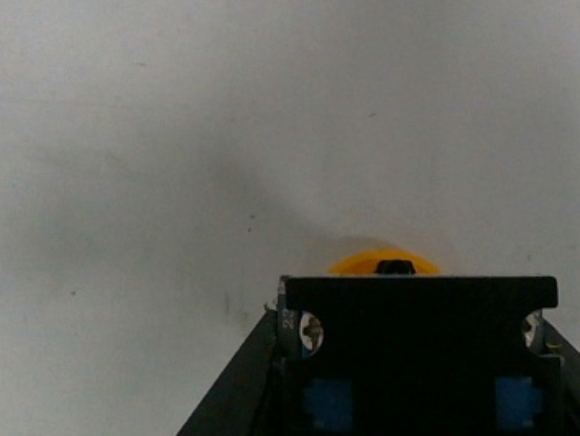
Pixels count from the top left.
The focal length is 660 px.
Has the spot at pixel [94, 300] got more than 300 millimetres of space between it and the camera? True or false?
False
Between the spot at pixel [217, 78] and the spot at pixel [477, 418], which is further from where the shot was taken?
The spot at pixel [217, 78]
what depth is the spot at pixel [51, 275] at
159 millimetres
